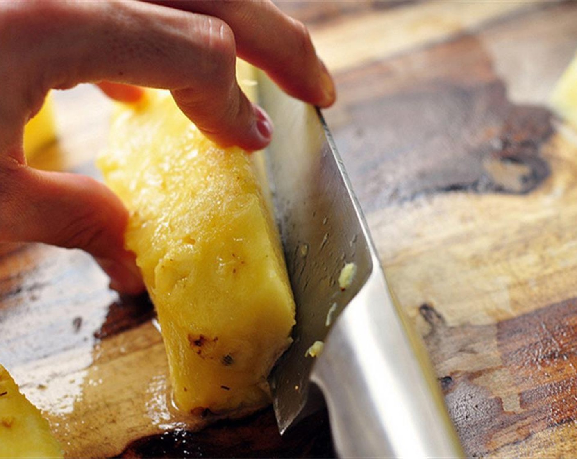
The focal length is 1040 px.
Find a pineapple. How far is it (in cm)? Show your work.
Location: (202, 254)
Edge pixels: (151, 90), (250, 406)
Apparent size = √((250 - 151)² + (406 - 90)²) = 331 px
Physical size ≈ 9.0 cm
Depth = focal length · physical size / apparent size = 1040 · 9.0 / 331 = 28.3 cm
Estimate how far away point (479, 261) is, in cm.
32.4
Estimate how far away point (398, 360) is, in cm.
24.6
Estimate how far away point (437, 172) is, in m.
0.355
